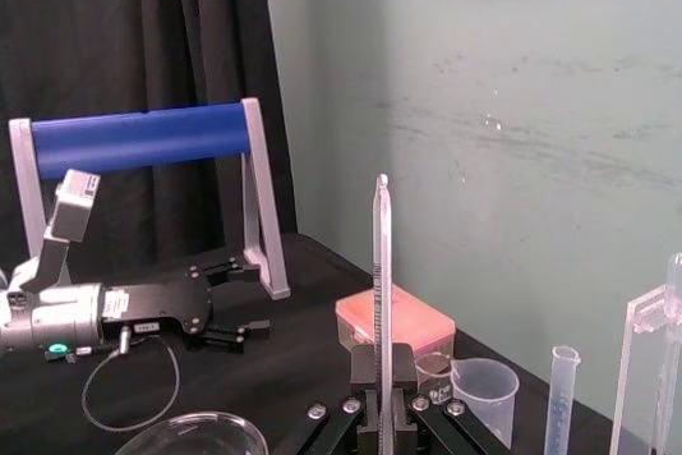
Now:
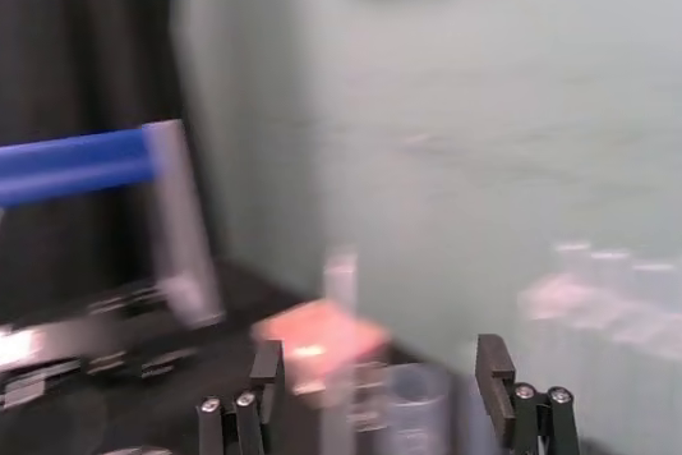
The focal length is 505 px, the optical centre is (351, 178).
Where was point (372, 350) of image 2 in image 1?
[437, 341]
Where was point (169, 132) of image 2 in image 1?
[255, 108]
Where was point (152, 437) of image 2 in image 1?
[227, 401]
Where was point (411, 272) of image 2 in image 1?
[482, 265]
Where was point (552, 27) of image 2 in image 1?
[659, 18]
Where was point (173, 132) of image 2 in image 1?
[257, 109]
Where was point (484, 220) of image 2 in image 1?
[565, 218]
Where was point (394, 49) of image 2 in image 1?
[480, 35]
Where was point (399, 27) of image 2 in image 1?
[487, 13]
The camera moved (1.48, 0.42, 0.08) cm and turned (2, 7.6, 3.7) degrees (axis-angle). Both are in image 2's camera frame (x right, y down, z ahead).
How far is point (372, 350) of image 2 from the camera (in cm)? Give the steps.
Match in image 1: (437, 341)
Lens distortion: small
Corrected for the turn = (437, 341) rotated by (-2, -7.6, -3.7) degrees = (381, 354)
Parallax in x = 381 - 372 = 9 px, too small to triangulate
Depth ≈ 52.3 cm
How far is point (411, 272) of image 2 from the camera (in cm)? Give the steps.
Match in image 1: (482, 265)
Lens distortion: small
Corrected for the turn = (482, 265) rotated by (-2, -7.6, -3.7) degrees = (419, 274)
Parallax in x = 419 - 411 = 8 px, too small to triangulate
Depth ≈ 97.3 cm
